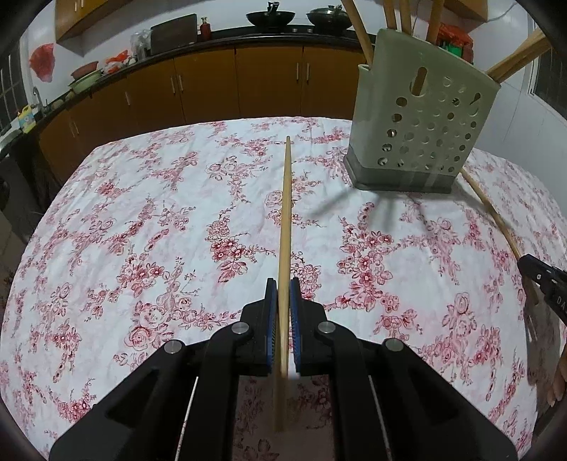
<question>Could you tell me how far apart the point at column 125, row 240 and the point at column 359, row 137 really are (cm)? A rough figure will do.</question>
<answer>22 cm</answer>
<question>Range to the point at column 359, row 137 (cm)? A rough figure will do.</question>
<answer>17 cm</answer>
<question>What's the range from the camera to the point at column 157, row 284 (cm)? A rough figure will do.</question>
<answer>13 cm</answer>
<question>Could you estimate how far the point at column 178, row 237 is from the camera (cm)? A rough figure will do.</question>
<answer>16 cm</answer>
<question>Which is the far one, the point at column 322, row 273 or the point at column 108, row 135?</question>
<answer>the point at column 108, row 135</answer>
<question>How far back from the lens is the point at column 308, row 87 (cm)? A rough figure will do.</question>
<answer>109 cm</answer>
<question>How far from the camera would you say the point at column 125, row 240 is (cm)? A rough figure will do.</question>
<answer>15 cm</answer>
